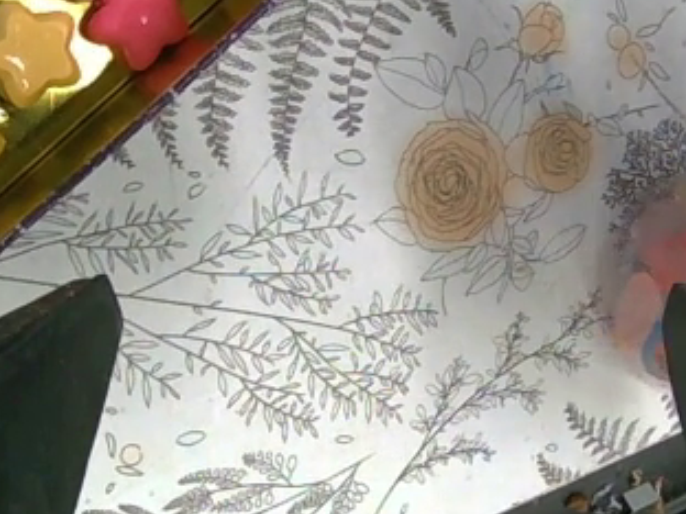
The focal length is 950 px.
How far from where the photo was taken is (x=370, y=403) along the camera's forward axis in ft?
0.950

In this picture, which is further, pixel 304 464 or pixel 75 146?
pixel 304 464

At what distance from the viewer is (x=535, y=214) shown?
12.00 inches

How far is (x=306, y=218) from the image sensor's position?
27.0cm

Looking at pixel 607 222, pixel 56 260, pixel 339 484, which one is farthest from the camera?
pixel 607 222

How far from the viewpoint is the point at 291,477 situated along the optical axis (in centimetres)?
28.2

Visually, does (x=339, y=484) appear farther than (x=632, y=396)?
No

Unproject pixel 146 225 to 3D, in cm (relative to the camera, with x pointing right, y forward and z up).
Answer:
(-5.1, 25.1, 0.9)

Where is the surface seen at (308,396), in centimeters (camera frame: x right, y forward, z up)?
(-0.9, 28.0, -4.0)

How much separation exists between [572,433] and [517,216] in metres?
0.081

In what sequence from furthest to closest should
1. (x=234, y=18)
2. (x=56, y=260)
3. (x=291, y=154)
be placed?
(x=291, y=154) > (x=56, y=260) > (x=234, y=18)

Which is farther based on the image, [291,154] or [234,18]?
[291,154]

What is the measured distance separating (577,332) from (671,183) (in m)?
0.064

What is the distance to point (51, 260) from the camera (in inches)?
9.53

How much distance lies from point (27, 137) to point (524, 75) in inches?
5.96

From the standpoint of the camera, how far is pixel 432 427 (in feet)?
0.986

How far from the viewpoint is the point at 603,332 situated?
326 mm

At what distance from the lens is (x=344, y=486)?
0.290 metres

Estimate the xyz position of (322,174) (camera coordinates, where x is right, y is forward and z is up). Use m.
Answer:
(-0.006, 0.270, 0.024)

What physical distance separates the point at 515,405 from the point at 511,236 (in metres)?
0.057

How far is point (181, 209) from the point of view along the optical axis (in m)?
0.254

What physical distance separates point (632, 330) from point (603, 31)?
0.341 ft

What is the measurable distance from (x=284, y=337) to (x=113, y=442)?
0.176 feet
